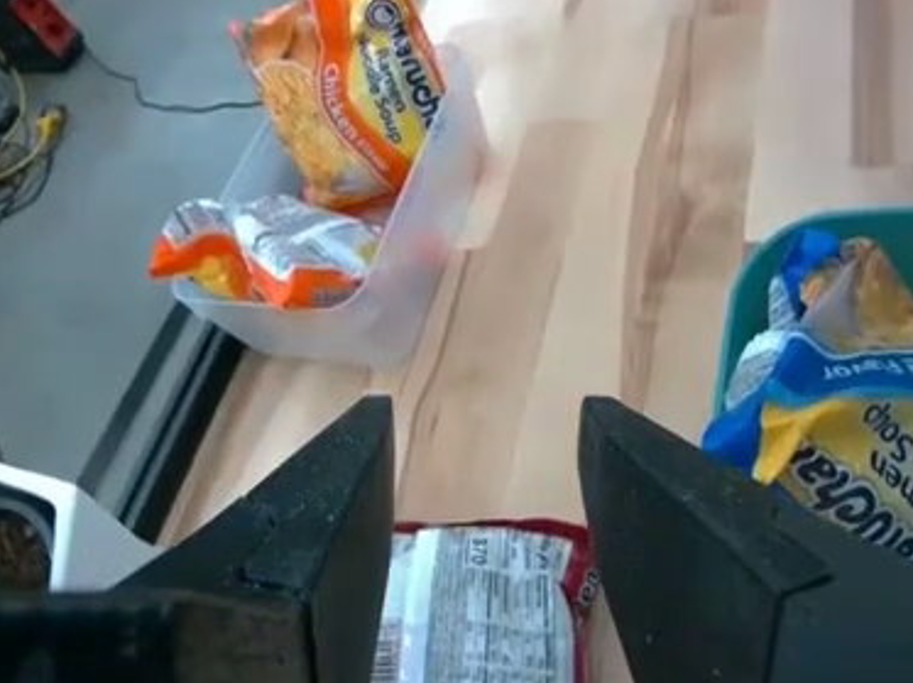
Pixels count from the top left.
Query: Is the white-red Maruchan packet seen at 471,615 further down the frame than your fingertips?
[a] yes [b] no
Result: a
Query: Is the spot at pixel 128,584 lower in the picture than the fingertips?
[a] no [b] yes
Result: b
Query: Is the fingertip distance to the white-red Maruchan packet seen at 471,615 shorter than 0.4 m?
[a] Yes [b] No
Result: a
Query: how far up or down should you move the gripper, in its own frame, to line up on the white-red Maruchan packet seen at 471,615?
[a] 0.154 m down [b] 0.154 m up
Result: a
